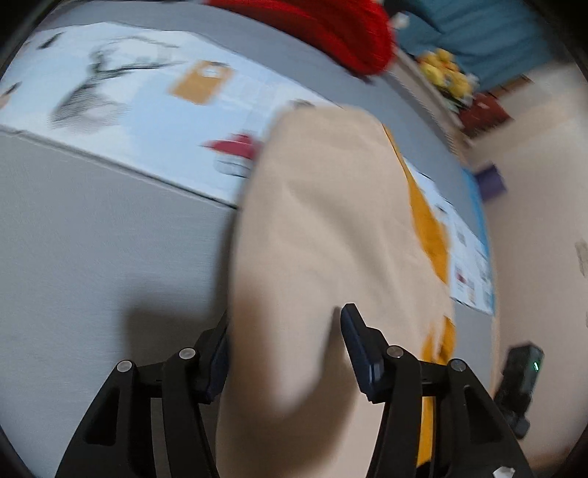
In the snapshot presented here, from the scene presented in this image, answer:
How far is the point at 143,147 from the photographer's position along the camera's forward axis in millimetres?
187

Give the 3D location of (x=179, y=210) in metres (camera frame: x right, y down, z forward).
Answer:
(-0.100, -0.033, 0.182)

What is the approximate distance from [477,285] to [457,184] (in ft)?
1.413

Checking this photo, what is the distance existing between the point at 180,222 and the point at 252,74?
11.99 inches

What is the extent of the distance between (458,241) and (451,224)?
0.200 ft

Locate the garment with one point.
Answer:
(331, 228)

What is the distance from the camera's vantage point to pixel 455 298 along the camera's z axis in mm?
459

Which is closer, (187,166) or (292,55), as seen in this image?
(187,166)

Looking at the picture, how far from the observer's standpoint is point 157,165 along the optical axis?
0.189 metres

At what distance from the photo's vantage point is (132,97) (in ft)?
0.607

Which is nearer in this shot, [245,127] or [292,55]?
[245,127]

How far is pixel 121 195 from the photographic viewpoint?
16.0 centimetres

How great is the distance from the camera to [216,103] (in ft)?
0.823

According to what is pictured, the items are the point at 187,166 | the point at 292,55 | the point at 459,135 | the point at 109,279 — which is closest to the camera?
the point at 109,279

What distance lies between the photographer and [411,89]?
32.89 inches

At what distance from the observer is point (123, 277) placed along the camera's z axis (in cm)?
14.7

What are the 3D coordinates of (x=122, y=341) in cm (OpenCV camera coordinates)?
(-13.6, 7.4, 13.2)

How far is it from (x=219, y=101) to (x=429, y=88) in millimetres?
1132

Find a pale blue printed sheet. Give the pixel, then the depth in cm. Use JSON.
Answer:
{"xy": [147, 110], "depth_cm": 19.6}
